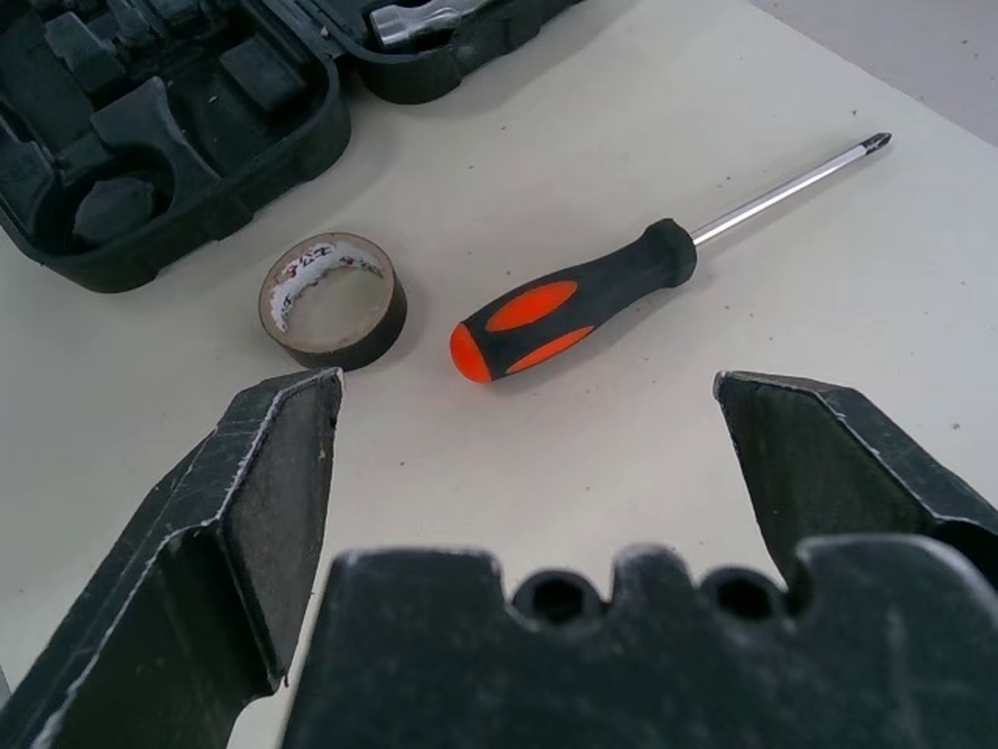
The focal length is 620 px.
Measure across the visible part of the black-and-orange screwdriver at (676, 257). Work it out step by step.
Real size ≈ 2.3 cm
Edges: (659, 222), (687, 279)
Size in the image = √((687 − 659)² + (279 − 222)²) = 64 px
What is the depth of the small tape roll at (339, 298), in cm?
22.6
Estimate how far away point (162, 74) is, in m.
0.28
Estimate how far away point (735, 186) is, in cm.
24.8
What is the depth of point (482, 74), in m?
0.28
